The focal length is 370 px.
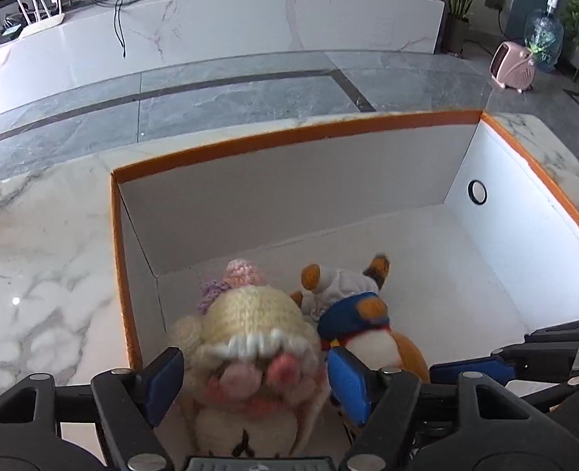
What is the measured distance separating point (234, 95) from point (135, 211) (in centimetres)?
112.9

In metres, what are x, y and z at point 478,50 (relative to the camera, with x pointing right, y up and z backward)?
(1.143, 1.123, -1.840)

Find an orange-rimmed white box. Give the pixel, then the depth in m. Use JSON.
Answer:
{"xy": [287, 137], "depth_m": 0.247}

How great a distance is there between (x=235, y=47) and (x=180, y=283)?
141.0 cm

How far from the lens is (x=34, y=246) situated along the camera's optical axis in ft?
1.018

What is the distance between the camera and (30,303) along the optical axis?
0.271 metres

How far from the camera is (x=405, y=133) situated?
0.285 meters

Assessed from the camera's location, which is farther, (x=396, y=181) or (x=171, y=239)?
(x=396, y=181)

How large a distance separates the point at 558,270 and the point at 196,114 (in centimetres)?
114.1

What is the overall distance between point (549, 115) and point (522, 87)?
7.97 inches

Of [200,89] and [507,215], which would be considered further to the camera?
[200,89]

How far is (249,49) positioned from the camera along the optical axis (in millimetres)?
1446

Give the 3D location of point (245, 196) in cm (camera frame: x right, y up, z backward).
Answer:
(-3.1, 2.8, -26.5)

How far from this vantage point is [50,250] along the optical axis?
30.8 cm

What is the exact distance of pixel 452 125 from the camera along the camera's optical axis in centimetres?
28.8

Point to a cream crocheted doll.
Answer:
(252, 327)

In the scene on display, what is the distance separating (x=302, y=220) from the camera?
0.313 metres

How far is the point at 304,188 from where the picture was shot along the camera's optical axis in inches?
11.33

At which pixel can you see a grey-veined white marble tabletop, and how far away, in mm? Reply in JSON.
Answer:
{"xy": [7, 292], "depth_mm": 276}

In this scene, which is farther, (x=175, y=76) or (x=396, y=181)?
(x=175, y=76)
